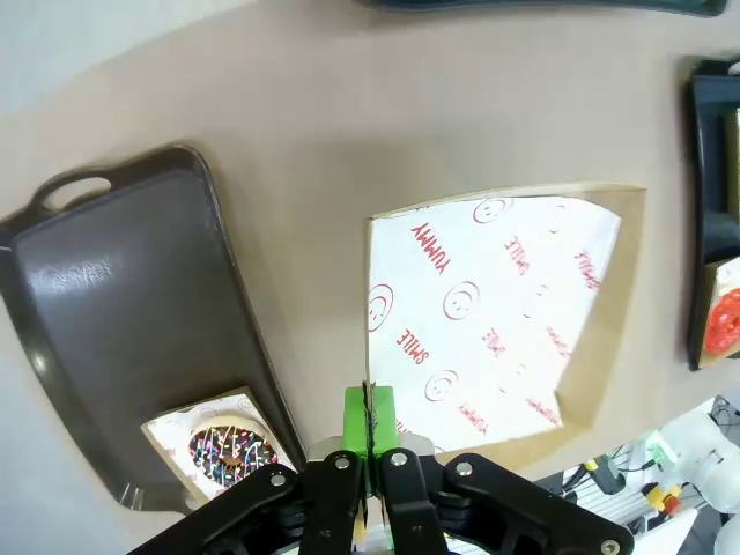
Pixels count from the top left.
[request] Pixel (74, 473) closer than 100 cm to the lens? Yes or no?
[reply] yes
